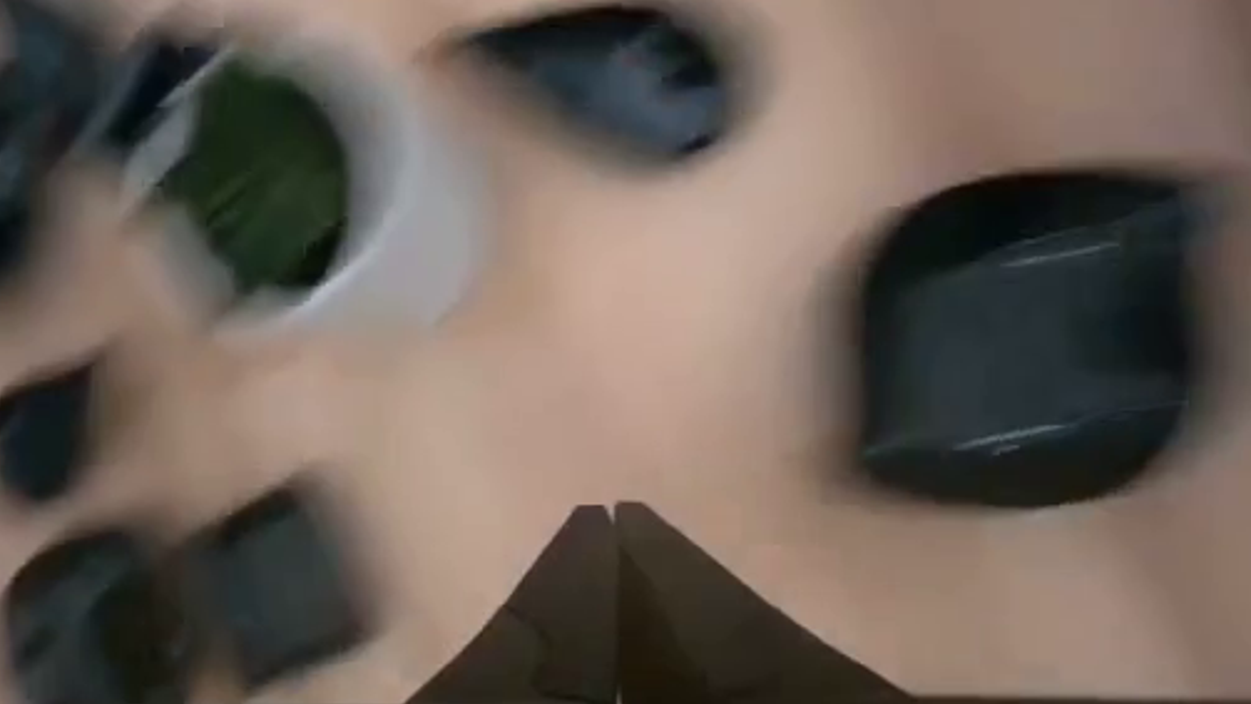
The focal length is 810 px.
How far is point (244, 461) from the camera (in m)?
0.300
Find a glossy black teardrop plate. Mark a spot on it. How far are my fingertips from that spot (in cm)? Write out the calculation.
Where the fingertips would meet: at (617, 540), depth ≈ 10.9 cm
Glossy black teardrop plate: at (1025, 307), depth ≈ 19.9 cm
Forward = object depth - fingertip depth = 19.9 - 10.9 = 9.0 cm
Right of the fingertips ≈ 11.0 cm
Down from the fingertips ≈ -4.2 cm
Total distance = √(forward² + right² + down²) = √(9.0² + 11.0² + (-4.2)²) = 14.8 cm
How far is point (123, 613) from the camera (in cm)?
28.7
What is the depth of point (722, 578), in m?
0.082
